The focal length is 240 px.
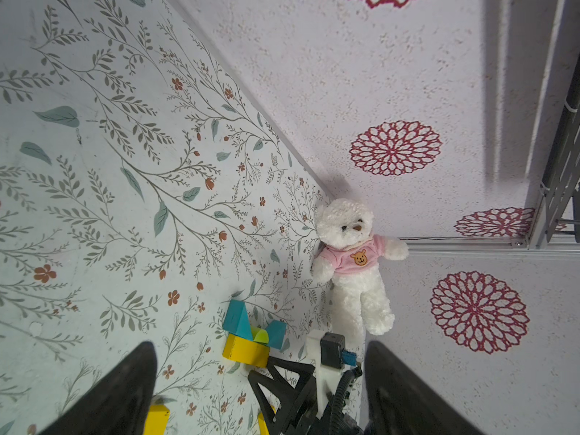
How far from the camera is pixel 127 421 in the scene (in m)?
0.072

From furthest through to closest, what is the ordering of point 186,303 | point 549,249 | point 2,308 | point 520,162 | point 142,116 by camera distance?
1. point 549,249
2. point 520,162
3. point 186,303
4. point 142,116
5. point 2,308

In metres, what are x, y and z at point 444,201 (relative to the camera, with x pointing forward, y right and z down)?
(0.669, 0.392, -0.039)

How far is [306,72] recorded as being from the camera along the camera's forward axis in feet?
1.353

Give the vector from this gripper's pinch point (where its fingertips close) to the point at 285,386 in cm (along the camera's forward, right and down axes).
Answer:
(25.1, 0.1, 17.4)

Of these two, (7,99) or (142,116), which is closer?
(7,99)

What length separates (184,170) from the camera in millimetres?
311

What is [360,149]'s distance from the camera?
0.557 meters

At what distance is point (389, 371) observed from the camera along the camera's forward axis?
8.4 centimetres

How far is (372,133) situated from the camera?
1.668 ft

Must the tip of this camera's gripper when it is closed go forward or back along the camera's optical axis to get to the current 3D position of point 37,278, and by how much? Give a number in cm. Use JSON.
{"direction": "forward", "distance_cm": 9.2}

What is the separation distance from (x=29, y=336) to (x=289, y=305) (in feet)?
1.220

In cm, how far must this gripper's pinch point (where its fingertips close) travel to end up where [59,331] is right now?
22.6

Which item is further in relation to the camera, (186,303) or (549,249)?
(549,249)

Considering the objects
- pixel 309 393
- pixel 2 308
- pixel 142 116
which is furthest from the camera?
pixel 309 393

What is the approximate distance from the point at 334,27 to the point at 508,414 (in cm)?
90.4

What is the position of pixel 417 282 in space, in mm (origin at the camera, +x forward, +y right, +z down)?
(867, 421, 206)

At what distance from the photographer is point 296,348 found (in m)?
0.489

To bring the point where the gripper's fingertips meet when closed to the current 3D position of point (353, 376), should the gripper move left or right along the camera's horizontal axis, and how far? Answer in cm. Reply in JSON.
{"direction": "right", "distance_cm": 8.5}

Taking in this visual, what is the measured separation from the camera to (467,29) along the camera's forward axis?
0.330 meters

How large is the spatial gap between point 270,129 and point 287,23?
16.2 centimetres

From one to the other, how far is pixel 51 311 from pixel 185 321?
0.447ft

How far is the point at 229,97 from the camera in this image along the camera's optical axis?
15.26 inches

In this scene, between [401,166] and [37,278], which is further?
[401,166]

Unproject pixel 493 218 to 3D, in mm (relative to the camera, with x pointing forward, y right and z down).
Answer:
(693, 525, 1)

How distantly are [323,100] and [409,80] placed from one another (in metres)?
0.137

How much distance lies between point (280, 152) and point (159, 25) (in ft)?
0.877
